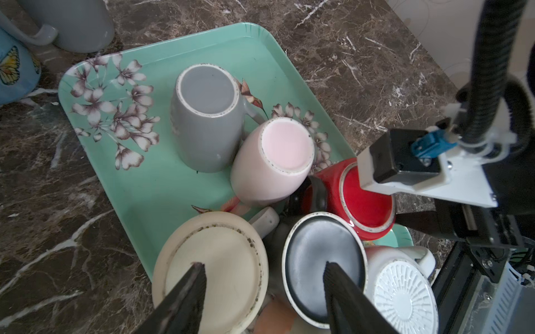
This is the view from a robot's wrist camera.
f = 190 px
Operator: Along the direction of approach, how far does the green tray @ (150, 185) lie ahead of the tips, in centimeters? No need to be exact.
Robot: 12cm from the fingertips.
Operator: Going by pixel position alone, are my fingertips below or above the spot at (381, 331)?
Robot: The fingertips appear above the spot at (381, 331) in the image.
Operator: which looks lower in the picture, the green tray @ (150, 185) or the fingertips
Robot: In the picture, the fingertips appear lower than the green tray @ (150, 185).
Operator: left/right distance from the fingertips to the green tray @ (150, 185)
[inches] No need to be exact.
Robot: My estimate is 5in left.
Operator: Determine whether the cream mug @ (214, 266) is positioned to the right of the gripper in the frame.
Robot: No.
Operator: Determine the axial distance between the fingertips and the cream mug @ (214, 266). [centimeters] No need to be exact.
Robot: Approx. 2cm.
